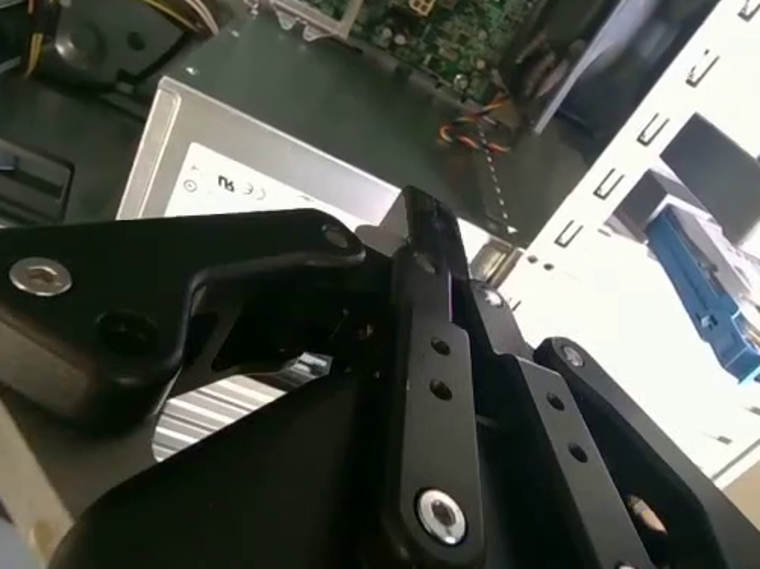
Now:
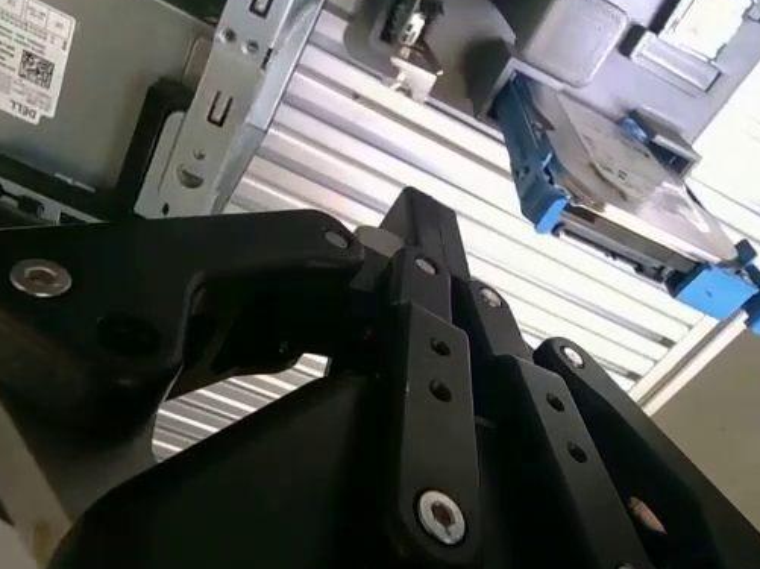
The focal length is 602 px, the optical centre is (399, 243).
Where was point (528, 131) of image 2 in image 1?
[698, 271]
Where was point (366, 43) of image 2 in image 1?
hidden
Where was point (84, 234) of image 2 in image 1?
on the gripper
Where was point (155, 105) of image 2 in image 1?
hidden
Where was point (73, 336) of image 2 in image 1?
on the gripper
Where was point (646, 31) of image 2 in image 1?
out of view
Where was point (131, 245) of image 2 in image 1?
on the gripper
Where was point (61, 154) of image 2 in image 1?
hidden
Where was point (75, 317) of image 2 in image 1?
on the gripper
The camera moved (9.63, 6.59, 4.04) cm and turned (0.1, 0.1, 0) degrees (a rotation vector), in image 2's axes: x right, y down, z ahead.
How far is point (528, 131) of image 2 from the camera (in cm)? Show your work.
Match in image 1: (698, 271)
Lens distortion: small
Corrected for the turn = (698, 271) rotated by (-0.1, -0.1, 0) degrees = (697, 272)
Shift in x = 697 - 528 = 169 px
Pixels from centre = 697 - 399 = 298 px
Depth = (focal length × move right - pixels from centre × move ahead) / shift = (602 × 9.63 - 298 × 4.04) / 169 = (5797.26 - 1203.92) / 169 = 4593.34 / 169 = 27.2 cm
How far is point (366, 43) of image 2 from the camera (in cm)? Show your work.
Match in image 1: hidden, so can't triangulate
Depth by eye ≈ 34.1 cm
